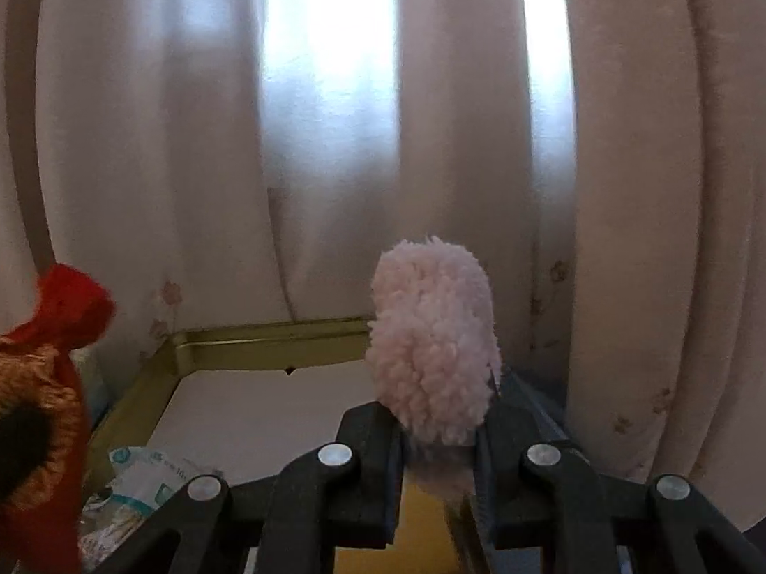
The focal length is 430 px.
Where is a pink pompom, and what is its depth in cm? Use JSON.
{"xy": [432, 346], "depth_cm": 9.3}
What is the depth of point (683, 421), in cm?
21.9
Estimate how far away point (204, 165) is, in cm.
25.6
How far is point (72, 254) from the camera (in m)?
0.246
